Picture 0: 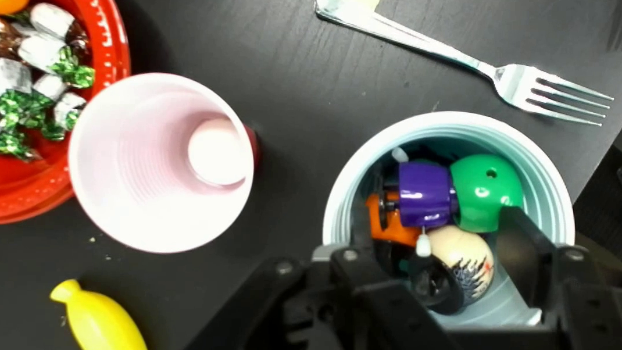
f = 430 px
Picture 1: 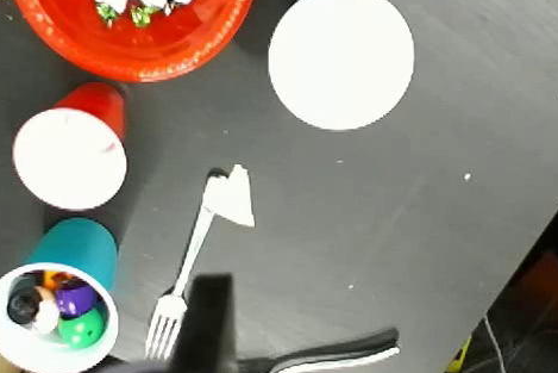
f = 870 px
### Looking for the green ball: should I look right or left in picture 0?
right

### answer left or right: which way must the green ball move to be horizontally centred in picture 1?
right

